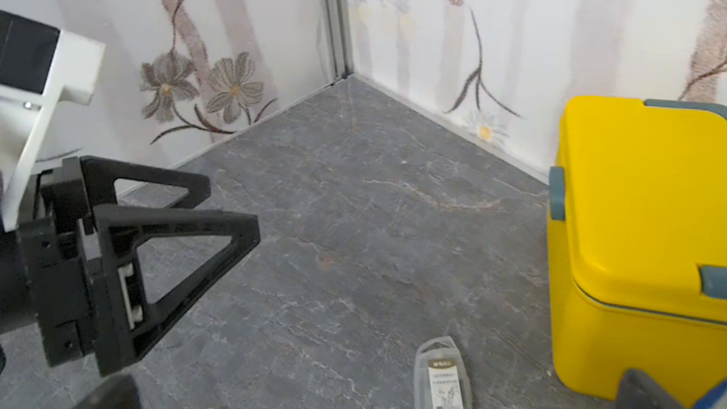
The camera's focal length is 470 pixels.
<question>To get the long white label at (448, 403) to the yellow box at (686, 260), which way does it have to go in the frame: down or up?</question>
<answer>Up.</answer>
<question>Considering only horizontal position, should the yellow box at (686, 260) be moved right or left to be centred in the frame?</question>
<answer>Left.</answer>
<question>Reply with right or left: which side of the yellow box at (686, 260) is the long white label on in the image?</question>
<answer>Left.</answer>
<question>Is the gripper's fingertip position past the yellow box at (686, 260) after moving 400 mm forward? True or false?</question>
<answer>True.</answer>
